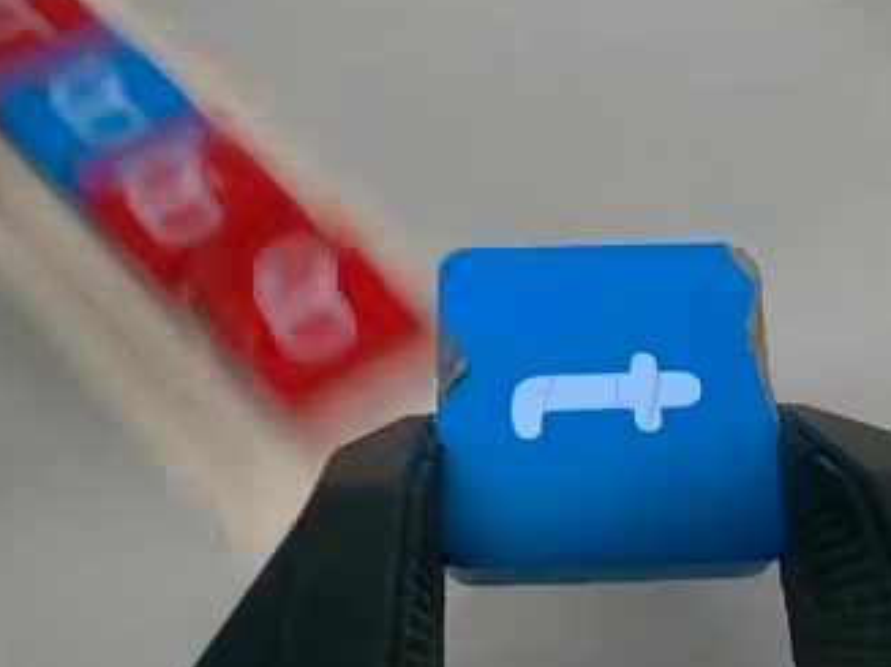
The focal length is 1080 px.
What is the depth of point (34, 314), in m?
0.182
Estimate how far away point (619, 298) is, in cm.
10.0
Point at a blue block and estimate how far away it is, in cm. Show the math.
Location: (603, 409)
Endpoints: (436, 419), (771, 405)
Apparent span = √((771 − 436)² + (419 − 405)²) = 335 px
Real span ≈ 2.9 cm
Depth = focal length × real span / apparent span = 1080 × 2.9 / 335 = 9.3 cm
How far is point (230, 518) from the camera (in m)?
0.163
